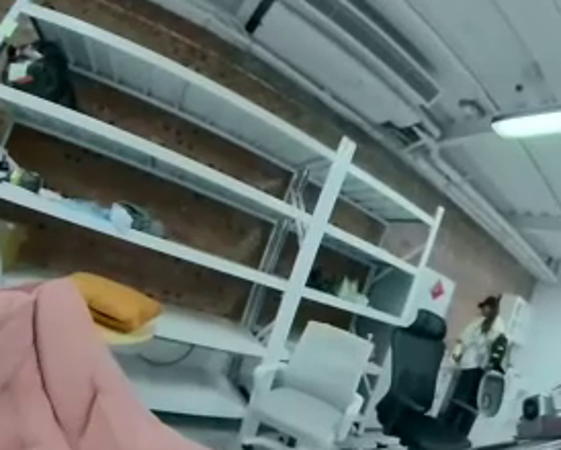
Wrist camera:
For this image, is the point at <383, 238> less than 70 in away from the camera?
no
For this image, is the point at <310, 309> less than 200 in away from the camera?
yes
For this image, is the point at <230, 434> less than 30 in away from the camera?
no
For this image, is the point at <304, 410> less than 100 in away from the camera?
yes
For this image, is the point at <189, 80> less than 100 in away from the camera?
yes
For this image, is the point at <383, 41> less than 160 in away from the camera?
yes
